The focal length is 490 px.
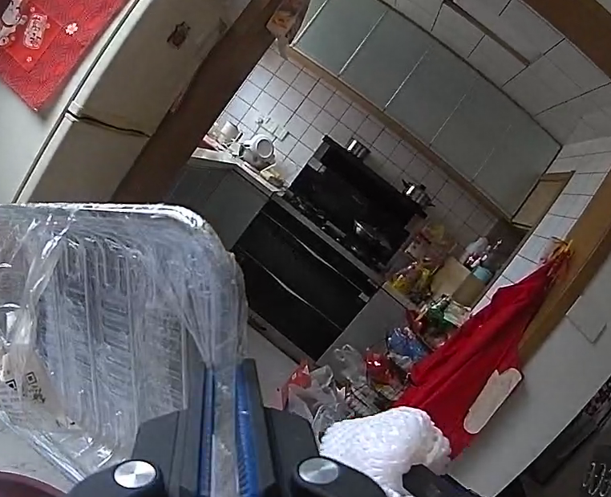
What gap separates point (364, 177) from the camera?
136.18 inches

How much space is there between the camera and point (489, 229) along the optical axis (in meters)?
3.47

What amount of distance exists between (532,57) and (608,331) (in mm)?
1526

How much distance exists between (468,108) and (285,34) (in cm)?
190.5

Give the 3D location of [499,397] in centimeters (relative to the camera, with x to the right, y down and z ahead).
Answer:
(72.2, 52.8, 165.0)

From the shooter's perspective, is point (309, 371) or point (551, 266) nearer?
point (551, 266)

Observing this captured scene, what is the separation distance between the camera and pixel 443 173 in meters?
3.50

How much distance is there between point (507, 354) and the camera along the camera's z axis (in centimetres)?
167.8

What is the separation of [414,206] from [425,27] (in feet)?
4.12

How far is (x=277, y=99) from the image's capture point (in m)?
3.62

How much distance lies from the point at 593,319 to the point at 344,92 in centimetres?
238.7

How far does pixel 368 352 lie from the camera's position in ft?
9.10

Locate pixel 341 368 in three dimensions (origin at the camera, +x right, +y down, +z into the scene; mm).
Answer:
(222, 686, 2810)

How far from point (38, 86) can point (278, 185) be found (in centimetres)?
230.9

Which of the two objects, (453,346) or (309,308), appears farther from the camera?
(309,308)

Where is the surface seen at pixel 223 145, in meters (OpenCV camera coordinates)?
(-0.567, -0.726, 3.406)

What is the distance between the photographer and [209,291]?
0.11 meters

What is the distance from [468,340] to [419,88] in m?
2.06

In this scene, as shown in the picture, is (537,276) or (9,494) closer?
(9,494)

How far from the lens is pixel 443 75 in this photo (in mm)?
3186

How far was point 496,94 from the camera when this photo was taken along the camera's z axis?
3155 millimetres

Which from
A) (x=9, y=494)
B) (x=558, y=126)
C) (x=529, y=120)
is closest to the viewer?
(x=9, y=494)

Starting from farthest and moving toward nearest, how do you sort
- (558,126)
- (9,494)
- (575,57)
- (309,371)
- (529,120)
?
(529,120)
(558,126)
(309,371)
(575,57)
(9,494)
